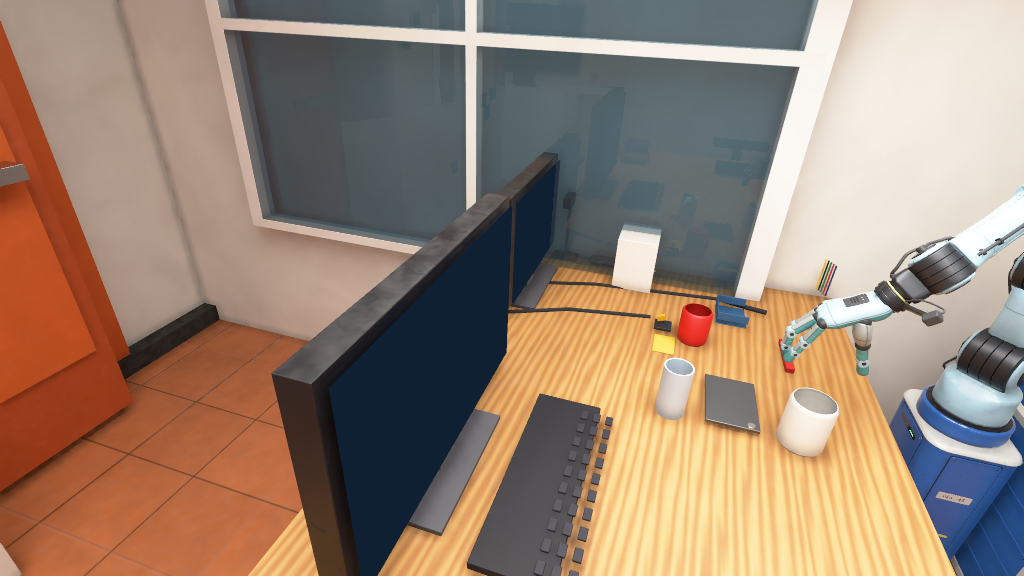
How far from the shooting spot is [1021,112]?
1390mm

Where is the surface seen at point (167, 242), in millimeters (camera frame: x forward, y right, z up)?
(2542, -1700, 225)

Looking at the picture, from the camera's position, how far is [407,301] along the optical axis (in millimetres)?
744

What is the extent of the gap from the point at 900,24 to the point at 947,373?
943mm

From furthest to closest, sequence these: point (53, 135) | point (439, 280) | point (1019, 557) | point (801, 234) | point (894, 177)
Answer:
point (53, 135)
point (801, 234)
point (894, 177)
point (1019, 557)
point (439, 280)

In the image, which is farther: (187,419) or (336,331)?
(187,419)

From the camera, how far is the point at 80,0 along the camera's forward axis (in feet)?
6.57

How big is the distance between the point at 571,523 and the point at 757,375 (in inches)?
28.66

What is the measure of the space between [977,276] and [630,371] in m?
1.18

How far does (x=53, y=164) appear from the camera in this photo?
196.2 cm

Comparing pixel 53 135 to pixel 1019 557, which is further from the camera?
pixel 53 135

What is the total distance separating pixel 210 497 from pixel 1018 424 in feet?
8.20

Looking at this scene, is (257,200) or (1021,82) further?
(257,200)

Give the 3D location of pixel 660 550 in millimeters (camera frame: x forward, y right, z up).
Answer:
(915, 264, -466)

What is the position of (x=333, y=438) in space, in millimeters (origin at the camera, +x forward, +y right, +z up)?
(620, -215, -181)

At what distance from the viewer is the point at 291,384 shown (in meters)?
0.57

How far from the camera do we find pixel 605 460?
3.585 feet

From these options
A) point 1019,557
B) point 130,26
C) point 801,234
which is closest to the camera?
point 1019,557

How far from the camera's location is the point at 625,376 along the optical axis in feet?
4.42

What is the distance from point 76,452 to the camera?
1993 mm

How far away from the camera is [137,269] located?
2.42 m

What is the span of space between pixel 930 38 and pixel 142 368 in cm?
324.5

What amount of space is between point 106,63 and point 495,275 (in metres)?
2.14
